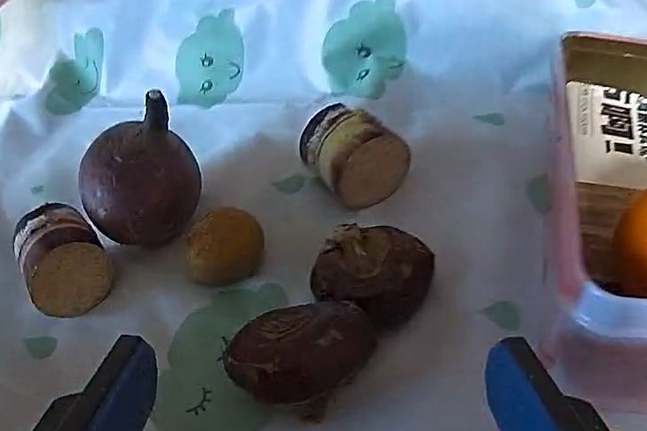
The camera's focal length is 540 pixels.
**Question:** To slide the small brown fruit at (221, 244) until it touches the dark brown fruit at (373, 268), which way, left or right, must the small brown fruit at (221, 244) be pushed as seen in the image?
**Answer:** right

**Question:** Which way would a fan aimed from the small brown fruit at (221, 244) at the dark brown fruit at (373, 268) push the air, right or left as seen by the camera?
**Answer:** right

